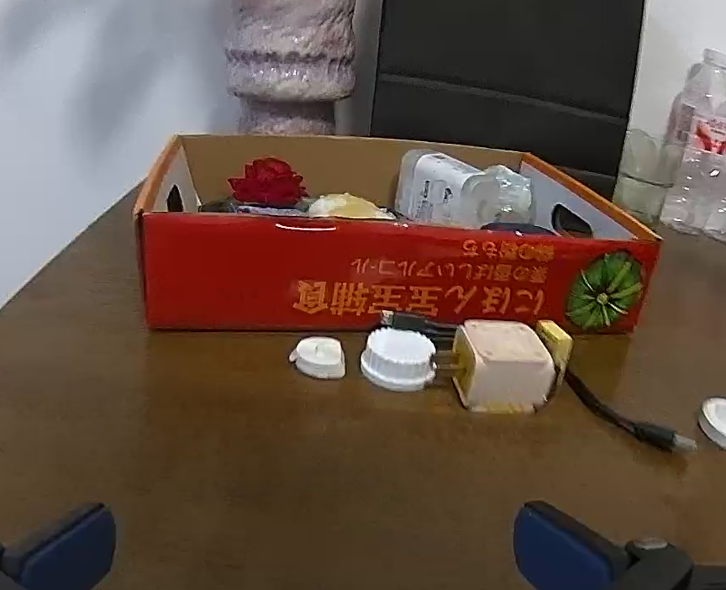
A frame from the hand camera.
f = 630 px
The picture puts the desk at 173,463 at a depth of 25.4 cm.
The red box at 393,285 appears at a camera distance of 36.0 cm.
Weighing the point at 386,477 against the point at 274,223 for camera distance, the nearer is the point at 386,477.
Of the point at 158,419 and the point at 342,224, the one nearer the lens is the point at 158,419.
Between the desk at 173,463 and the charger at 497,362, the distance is 15.9 cm.
